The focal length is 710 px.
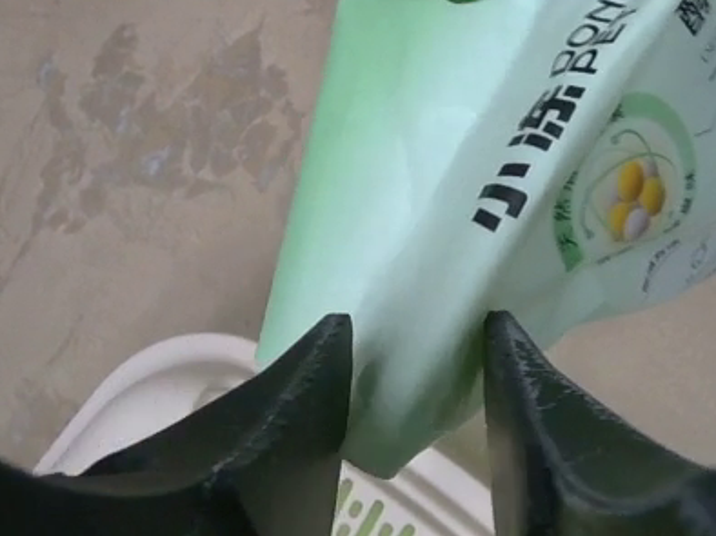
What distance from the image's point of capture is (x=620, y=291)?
0.18 meters

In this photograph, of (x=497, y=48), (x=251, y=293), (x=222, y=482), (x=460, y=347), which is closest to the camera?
(x=222, y=482)

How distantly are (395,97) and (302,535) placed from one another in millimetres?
107

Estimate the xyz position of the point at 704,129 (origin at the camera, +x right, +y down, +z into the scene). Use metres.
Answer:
(0.087, -0.034, 0.166)

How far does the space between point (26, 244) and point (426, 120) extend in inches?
13.59

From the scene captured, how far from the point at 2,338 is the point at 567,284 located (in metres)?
0.38

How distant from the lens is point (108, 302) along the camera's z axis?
415 mm

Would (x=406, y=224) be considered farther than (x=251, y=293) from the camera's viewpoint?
No

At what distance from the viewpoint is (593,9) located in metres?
0.15

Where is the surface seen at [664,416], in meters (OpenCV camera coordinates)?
(0.135, 0.066, 0.302)

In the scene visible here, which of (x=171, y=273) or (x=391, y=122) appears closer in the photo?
(x=391, y=122)

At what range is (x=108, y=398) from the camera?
0.30 metres

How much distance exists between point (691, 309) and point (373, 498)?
0.530 feet

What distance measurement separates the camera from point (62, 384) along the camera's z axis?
42.1 cm

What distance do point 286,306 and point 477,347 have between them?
0.05m

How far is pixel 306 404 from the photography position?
4.14 inches

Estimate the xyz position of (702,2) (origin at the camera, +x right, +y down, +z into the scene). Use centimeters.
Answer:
(8.0, -6.2, 15.2)

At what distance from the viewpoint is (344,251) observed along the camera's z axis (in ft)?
0.54

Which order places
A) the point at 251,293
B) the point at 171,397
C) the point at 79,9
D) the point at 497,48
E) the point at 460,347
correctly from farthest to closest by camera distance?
the point at 79,9 > the point at 251,293 > the point at 171,397 > the point at 497,48 > the point at 460,347

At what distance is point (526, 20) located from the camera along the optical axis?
6.30 inches

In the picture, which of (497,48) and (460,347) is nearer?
(460,347)

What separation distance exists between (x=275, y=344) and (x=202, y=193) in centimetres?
24.7

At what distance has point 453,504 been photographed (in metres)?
0.25
